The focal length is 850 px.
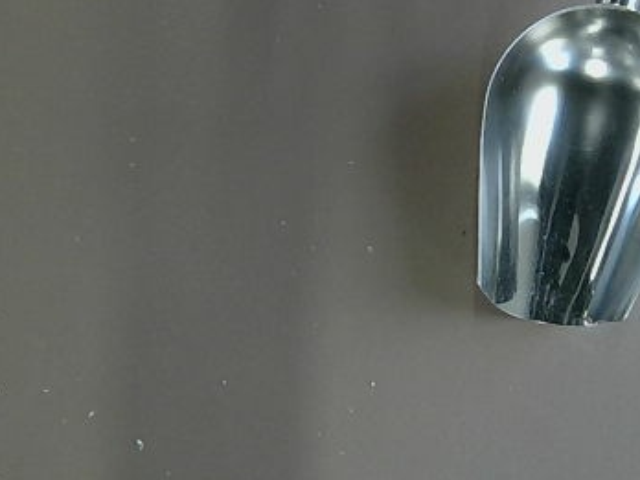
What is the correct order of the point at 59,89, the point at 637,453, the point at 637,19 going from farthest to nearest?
the point at 59,89 > the point at 637,453 > the point at 637,19

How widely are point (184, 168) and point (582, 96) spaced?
190 mm

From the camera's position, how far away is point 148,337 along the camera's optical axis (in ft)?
1.376

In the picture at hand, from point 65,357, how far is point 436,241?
0.606ft

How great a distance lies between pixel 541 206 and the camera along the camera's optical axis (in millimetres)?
377

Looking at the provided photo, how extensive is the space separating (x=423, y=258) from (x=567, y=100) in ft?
0.328

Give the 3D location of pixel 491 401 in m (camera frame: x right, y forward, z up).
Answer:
(0.081, 0.402, -0.076)

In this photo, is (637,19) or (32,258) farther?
(32,258)

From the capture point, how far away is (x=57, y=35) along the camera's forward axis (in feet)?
1.381

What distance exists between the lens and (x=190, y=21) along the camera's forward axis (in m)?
0.413

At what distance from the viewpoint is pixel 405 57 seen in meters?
0.402

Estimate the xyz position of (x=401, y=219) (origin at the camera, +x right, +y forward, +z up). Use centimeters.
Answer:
(3.9, 40.4, 1.0)

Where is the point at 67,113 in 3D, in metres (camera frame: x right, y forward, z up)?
(-0.121, 0.421, 0.062)

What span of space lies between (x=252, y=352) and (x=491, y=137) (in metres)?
0.152

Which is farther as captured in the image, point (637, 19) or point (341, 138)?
point (341, 138)

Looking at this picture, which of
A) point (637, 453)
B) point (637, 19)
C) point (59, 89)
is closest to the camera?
point (637, 19)

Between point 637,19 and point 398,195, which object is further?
point 398,195

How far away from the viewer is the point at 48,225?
0.424 m

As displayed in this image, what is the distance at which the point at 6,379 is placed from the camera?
1.403 ft

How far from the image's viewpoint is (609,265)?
0.371 meters

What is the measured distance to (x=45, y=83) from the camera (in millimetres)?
422

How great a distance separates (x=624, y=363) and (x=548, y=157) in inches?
4.15

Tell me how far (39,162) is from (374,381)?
0.192 metres
